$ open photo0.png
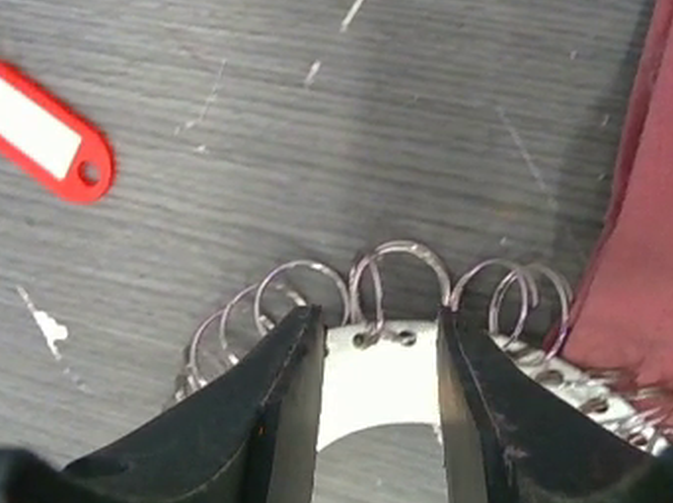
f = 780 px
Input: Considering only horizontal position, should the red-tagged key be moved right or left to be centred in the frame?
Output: Right.
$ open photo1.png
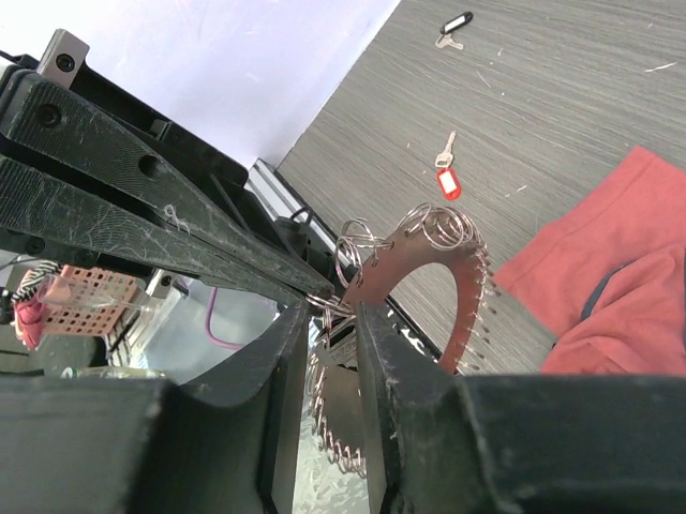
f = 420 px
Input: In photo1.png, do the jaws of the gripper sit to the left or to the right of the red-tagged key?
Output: Left.
